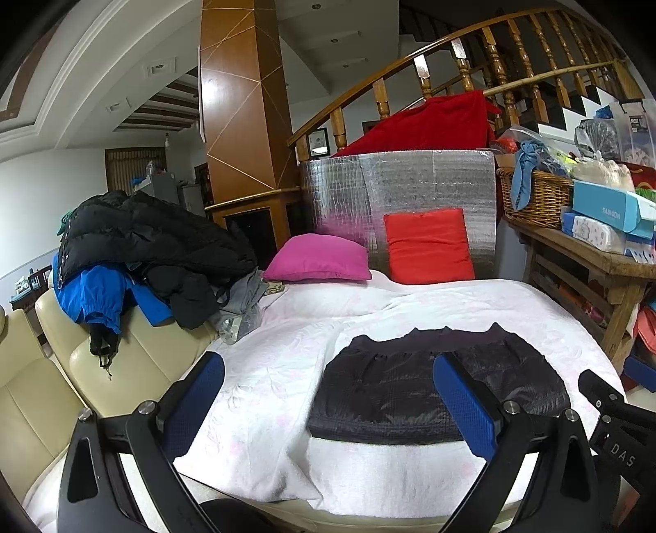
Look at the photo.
What's the z-distance of the white blanket at (267,369) from the camera in centimetres? Digits only.

62.3

Tell me the distance from the viewpoint to the black quilted garment at (399,389). (in centimetres) Digits only.

41.3

Please tell me the depth of the surface at (443,482) as seen from the camera. (in centimetres) Digits only.

27.8

What's the 3D distance the white blanket at (267,369) to the black quilted garment at (399,389) in centimetres? Digits only.

35.9

Work out how far the surface at (151,368) is from the surface at (320,478). (in centimetres) Digits only.

53.4

Ranking the surface at (339,151) and the surface at (320,478) by distance from the camera, which comes out farther?

surface at (339,151)

